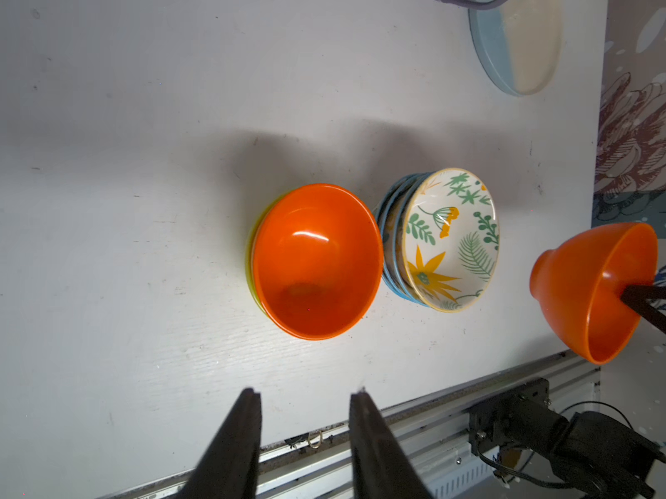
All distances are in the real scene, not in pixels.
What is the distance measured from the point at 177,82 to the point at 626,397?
912mm

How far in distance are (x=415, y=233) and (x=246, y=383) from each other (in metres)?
0.22

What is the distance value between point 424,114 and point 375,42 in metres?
0.10

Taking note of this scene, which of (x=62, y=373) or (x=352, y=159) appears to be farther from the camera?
(x=352, y=159)

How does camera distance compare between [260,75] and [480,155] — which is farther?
[480,155]

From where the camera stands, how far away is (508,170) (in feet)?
1.46

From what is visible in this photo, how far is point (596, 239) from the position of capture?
0.794 ft

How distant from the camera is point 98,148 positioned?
0.20 meters

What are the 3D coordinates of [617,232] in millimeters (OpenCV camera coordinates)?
(219, -13, 237)

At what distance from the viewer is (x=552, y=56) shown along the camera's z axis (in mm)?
463

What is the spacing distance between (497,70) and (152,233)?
46.1 centimetres

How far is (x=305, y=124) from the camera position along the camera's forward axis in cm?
27.7

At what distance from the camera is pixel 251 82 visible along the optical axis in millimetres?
247

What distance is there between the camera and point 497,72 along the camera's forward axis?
394 mm

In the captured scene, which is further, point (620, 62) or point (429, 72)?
point (620, 62)

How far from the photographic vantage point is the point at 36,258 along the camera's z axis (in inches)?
7.15

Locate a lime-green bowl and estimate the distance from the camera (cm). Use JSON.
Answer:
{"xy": [249, 259], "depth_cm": 19.9}

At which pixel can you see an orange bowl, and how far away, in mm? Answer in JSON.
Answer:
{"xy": [315, 259], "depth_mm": 262}

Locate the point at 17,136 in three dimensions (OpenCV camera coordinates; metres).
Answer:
(-0.217, -0.073, 0.172)
